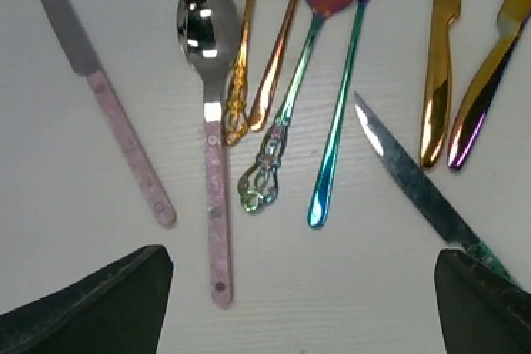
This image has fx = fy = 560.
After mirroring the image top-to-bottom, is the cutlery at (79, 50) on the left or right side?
left
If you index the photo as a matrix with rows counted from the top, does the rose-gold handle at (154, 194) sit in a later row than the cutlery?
yes
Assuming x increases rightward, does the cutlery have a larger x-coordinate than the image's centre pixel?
no
